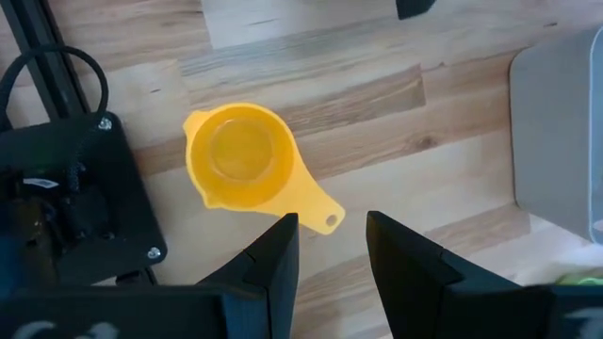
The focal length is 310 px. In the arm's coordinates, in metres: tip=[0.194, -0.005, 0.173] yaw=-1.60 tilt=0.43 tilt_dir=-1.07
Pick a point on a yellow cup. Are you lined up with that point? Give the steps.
Yellow cup: at (240, 155)
Where the gripper would land: (245, 169)
Offset right in the image ≈ -0.003 m
Offset up in the image ≈ 0.012 m
Image right, in the arm's axes = (cos(yaw), sin(yaw)) = (cos(-1.60), sin(-1.60)) = (-0.029, -1.000)
Image up, in the arm's axes = (-sin(yaw), cos(yaw)) = (1.000, -0.029)
Move = offset right × image right + offset up × image up = -0.003 × (-0.029, -1.000) + 0.012 × (1.000, -0.029) = (0.012, 0.003) m
Target = tip + move = (0.194, -0.005) + (0.012, 0.003) = (0.206, -0.002) m
Distance to move = √(0.012² + 0.003²) = 0.012 m
Lined up (within 0.02 m)? 0.012 < 0.02, so yes
